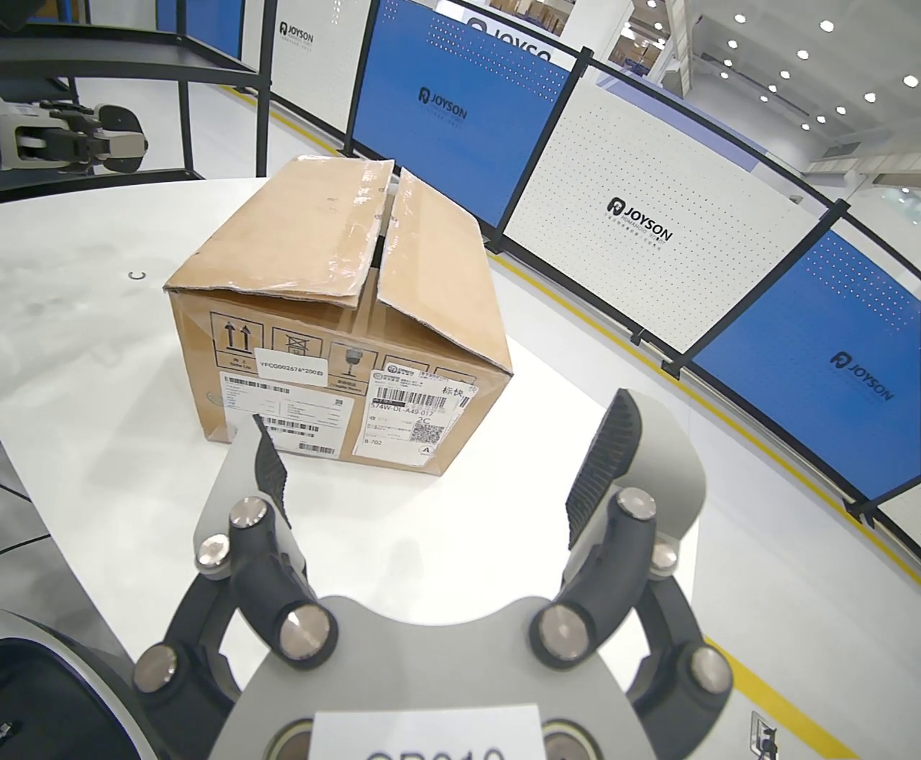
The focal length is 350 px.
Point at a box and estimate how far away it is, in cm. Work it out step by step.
Position in the image: (382, 365)
Endpoints: (168, 281), (504, 331)
Apparent size = sqrt((504 - 168)^2 + (331 - 281)^2) = 340 px
Physical size: about 23.5 cm
Depth = focal length * physical size / apparent size = 350 * 23.5 / 340 = 24.2 cm
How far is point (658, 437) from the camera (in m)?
0.082
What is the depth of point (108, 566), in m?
0.231
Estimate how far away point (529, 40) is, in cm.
186.0
